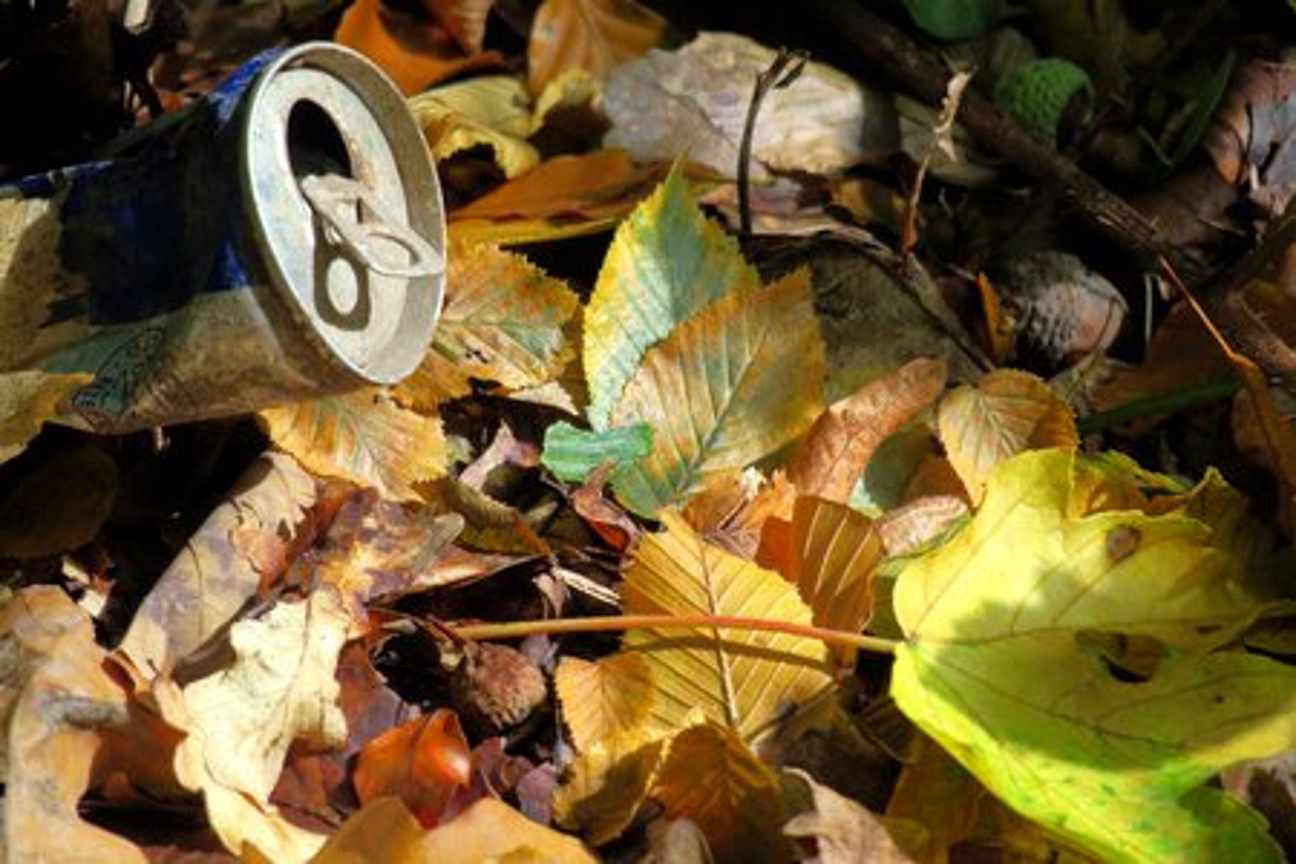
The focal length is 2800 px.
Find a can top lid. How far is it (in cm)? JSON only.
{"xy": [347, 208], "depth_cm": 41.8}
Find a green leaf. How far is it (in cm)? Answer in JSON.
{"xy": [655, 286], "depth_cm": 47.3}
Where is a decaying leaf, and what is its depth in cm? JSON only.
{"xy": [721, 102], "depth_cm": 54.6}
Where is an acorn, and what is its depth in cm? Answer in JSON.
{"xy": [496, 686], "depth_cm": 41.9}
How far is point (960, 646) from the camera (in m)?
0.407
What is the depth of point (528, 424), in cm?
47.2
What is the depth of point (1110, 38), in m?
0.567
